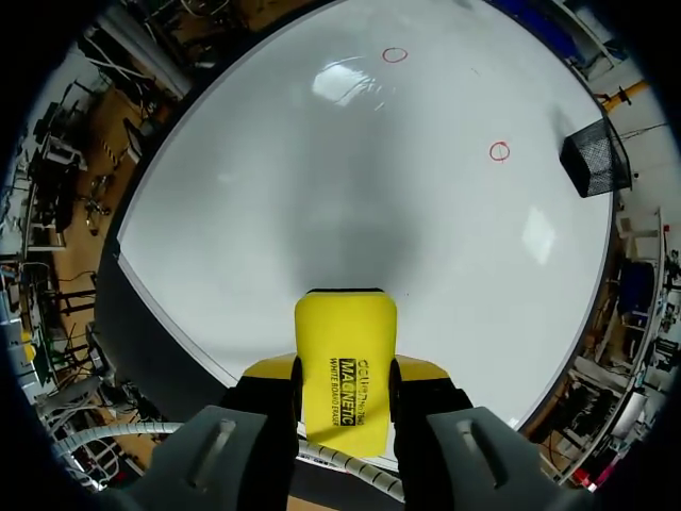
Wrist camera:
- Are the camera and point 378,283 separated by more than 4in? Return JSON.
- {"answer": true}
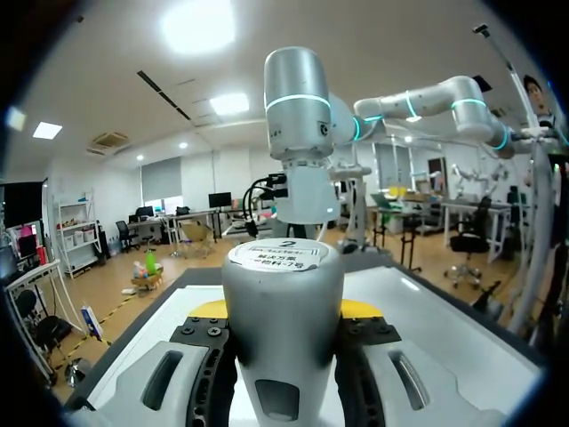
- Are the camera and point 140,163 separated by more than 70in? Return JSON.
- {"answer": true}
